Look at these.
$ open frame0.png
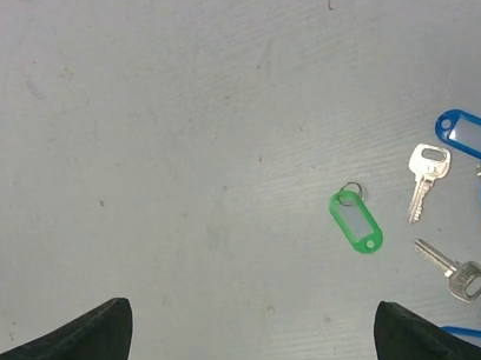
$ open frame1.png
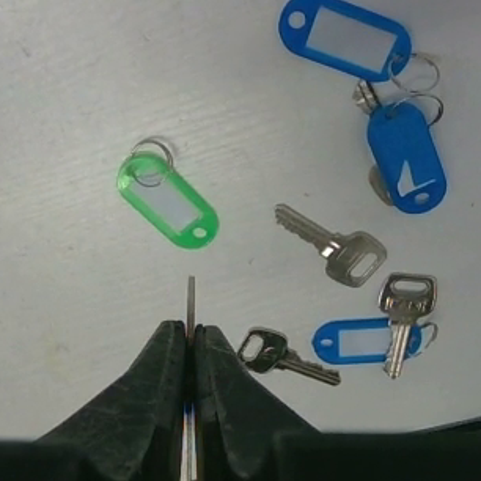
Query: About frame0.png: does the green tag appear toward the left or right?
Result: right
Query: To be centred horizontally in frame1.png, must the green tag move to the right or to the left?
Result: right
